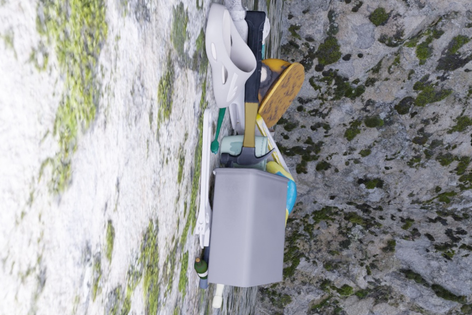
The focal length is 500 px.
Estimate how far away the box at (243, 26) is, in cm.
117.0
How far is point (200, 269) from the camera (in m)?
0.96
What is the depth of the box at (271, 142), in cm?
132.1
